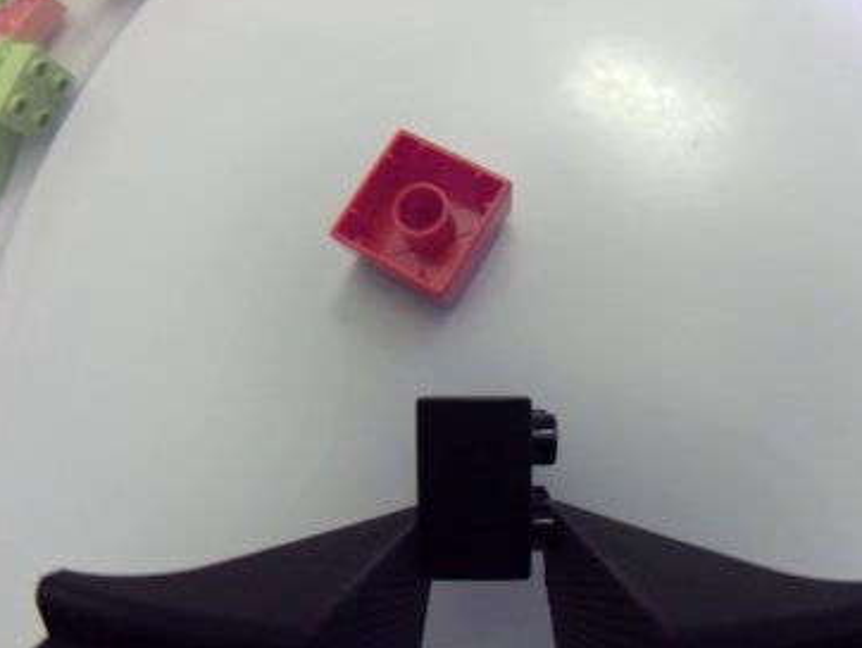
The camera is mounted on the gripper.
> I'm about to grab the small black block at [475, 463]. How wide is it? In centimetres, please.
2.0 cm
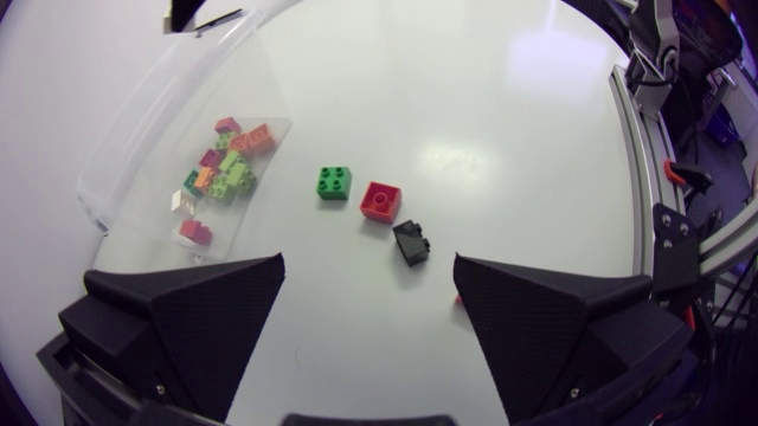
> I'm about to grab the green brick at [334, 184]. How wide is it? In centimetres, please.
3.6 cm
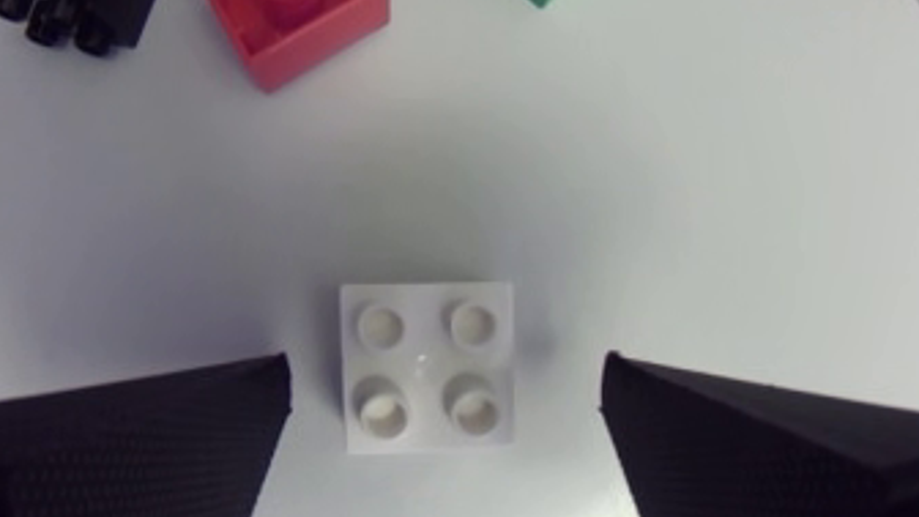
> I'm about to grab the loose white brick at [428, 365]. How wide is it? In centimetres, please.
3.1 cm
